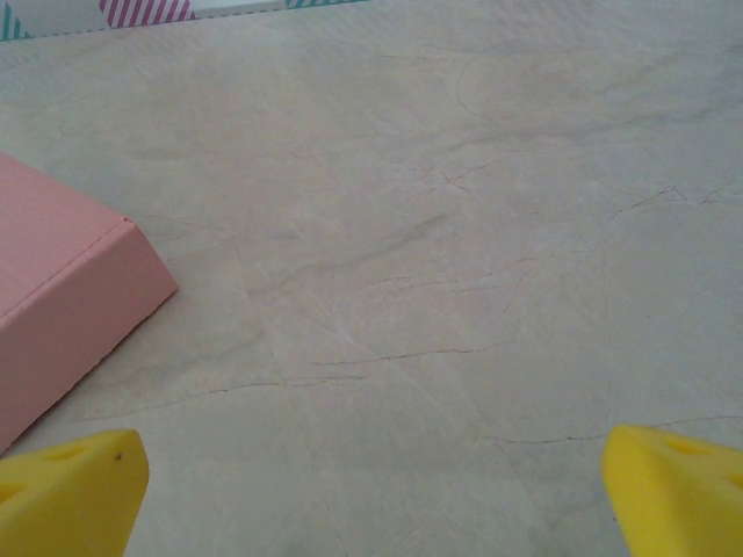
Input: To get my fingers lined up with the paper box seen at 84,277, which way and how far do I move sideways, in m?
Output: left 0.104m
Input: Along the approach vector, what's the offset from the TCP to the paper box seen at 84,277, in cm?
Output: 8.0cm
